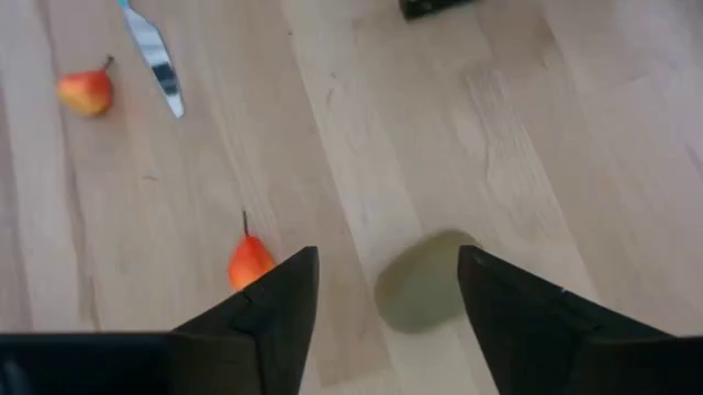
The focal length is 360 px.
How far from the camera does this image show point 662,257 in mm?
225

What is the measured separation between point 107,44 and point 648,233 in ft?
1.381

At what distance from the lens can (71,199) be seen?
26.3 cm

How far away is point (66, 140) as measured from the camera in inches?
10.68

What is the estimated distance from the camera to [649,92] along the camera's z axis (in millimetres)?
243

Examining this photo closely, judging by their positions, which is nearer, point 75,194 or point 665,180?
point 665,180

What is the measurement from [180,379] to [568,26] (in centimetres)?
31.6

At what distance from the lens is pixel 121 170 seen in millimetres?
264

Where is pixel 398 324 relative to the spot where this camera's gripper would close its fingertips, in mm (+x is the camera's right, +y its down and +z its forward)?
(16, 55, 99)

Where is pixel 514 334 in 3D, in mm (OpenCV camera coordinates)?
(34, 29, 75)

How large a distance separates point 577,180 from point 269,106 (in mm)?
222

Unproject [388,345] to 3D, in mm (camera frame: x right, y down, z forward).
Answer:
(23, 94, 228)

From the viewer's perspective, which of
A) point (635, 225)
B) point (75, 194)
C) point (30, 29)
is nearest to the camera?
point (635, 225)

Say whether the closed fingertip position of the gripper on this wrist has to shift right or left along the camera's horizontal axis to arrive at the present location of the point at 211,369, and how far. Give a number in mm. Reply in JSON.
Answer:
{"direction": "left", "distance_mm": 28}

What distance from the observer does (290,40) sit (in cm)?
27.1

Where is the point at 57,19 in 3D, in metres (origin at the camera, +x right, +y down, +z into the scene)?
(-0.245, -0.149, 0.291)

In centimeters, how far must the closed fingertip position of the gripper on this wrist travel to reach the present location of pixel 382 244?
13.2

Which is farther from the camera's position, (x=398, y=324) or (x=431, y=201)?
(x=431, y=201)

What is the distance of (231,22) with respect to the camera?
0.912 ft

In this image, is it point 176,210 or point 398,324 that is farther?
point 176,210

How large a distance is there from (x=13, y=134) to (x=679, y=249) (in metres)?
0.485

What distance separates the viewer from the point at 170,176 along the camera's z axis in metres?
0.260

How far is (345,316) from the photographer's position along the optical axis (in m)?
0.234

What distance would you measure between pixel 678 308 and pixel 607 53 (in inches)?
6.96

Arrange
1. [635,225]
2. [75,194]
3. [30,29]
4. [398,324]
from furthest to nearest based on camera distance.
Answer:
[30,29]
[75,194]
[635,225]
[398,324]

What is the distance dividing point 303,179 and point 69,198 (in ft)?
0.585

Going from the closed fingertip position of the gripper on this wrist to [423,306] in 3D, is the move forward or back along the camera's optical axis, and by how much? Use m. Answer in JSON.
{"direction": "forward", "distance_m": 0.085}
